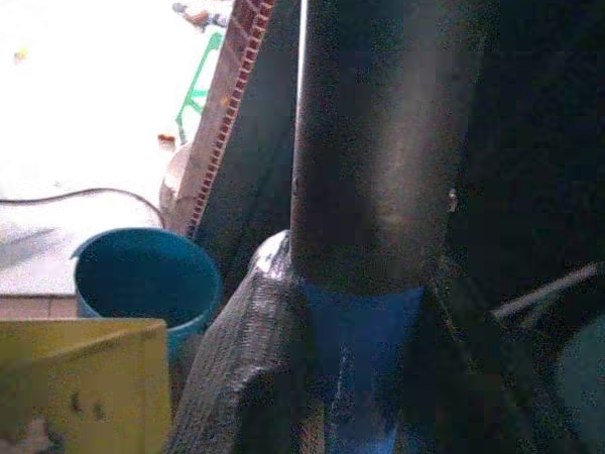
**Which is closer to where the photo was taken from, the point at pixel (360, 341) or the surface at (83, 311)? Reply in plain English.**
The point at pixel (360, 341) sits closer.

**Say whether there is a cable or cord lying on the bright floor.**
Yes, a dark one.

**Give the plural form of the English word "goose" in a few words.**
The plural is "geese".

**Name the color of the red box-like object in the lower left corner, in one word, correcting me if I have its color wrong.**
Yellow

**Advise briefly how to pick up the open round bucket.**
Grip it by the rim and keep it upright.

